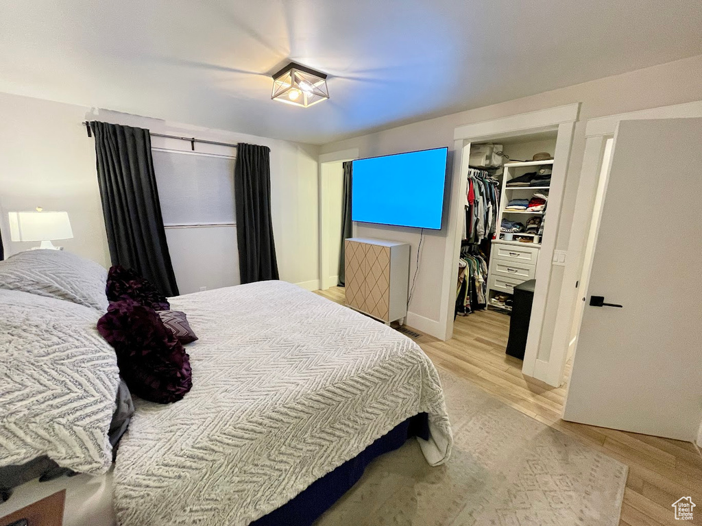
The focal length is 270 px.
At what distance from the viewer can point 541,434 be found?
178 centimetres

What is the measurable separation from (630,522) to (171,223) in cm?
424

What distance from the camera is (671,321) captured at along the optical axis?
5.26 ft

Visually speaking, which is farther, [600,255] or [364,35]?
[600,255]

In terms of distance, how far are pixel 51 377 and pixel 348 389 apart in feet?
3.21

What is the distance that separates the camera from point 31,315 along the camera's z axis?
80cm

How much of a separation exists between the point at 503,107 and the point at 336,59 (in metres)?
1.52

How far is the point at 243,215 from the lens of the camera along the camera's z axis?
354 centimetres

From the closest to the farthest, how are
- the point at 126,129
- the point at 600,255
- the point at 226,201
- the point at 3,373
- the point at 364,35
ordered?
the point at 3,373 < the point at 364,35 < the point at 600,255 < the point at 126,129 < the point at 226,201

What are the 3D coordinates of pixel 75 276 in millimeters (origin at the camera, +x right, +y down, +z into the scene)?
(-1236, 60, 1212)

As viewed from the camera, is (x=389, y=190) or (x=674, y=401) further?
(x=389, y=190)

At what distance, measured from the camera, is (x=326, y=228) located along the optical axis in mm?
4559

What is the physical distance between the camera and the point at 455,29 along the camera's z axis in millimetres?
1314

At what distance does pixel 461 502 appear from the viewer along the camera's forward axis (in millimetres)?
1369

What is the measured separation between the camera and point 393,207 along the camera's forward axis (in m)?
3.19

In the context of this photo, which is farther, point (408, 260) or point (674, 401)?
point (408, 260)

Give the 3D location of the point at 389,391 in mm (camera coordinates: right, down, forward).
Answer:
(199, 659, 1384)

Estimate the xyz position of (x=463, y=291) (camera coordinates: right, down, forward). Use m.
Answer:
(1.52, 0.38, 3.65)

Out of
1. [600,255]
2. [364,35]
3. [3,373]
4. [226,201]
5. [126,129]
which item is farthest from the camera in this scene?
[226,201]

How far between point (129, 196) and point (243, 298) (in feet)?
5.88

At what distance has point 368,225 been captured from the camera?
3.68 m

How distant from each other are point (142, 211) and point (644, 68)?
4.21 metres

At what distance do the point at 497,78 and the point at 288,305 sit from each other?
216cm
